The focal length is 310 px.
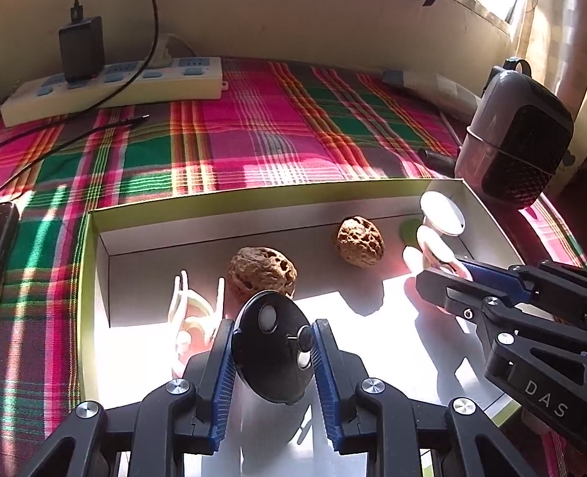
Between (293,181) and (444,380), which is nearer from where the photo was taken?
(444,380)

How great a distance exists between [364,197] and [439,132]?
0.840ft

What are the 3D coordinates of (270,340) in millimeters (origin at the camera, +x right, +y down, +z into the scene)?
(-8, 37, 105)

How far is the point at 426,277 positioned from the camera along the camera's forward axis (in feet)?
0.50

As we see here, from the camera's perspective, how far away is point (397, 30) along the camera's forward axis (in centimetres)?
39.1

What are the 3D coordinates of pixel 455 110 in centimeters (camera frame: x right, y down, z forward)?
(24.5, -19.2, 38.3)

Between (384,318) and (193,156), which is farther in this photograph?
(193,156)

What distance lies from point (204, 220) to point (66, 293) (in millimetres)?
85

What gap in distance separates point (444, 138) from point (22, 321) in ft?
1.47

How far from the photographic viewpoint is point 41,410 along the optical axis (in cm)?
8.4

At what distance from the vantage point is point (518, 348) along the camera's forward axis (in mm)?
82

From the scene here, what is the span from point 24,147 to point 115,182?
134mm

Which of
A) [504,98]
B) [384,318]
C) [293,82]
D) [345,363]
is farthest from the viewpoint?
[293,82]

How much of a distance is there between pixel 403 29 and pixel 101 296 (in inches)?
21.01

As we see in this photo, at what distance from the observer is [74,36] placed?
0.19 meters

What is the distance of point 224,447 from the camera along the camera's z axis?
9.9 cm

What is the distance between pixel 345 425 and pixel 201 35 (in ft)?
1.45

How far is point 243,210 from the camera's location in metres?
0.15

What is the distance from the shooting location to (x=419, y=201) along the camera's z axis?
8.09 inches

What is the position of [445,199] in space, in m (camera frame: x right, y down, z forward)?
(0.100, -0.026, 0.182)

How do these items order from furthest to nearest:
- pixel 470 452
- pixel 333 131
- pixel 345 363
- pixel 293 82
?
pixel 293 82, pixel 333 131, pixel 345 363, pixel 470 452

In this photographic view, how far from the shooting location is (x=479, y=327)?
0.11m

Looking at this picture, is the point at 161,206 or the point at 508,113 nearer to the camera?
the point at 161,206
